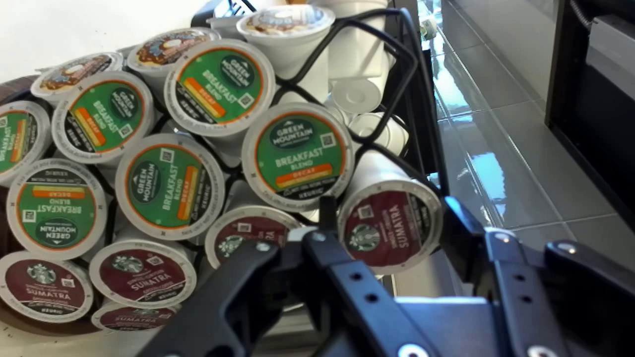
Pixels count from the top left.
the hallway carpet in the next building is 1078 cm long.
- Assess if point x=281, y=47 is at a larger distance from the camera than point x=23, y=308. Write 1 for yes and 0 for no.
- 0
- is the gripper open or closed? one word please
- open
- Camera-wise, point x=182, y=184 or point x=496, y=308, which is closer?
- point x=496, y=308
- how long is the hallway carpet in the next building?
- the hallway carpet is 1078 cm long.
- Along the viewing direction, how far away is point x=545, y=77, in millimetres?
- approx. 858 mm
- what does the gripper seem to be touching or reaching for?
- a maroon sumatra pod
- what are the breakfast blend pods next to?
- they're next to the maroon sumatra pods.
